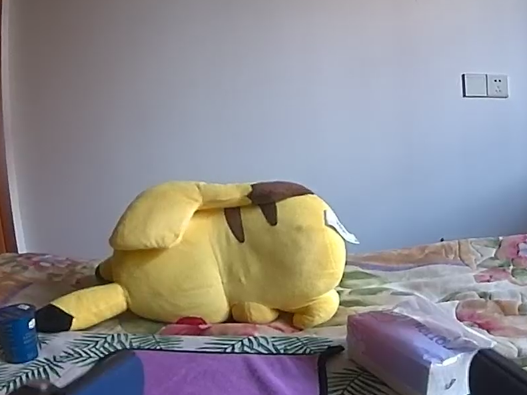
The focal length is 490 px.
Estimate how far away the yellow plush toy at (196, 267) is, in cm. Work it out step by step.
Real size: about 21.2 cm
Edge pixels: (195, 181), (197, 317)
Apparent size = sqrt((197 - 195)^2 + (317 - 181)^2) = 136 px
Distance from the camera = focal length * real size / apparent size = 490 * 21.2 / 136 = 76.4 cm
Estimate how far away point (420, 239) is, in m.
1.733
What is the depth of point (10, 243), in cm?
179.8
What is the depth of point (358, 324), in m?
0.552
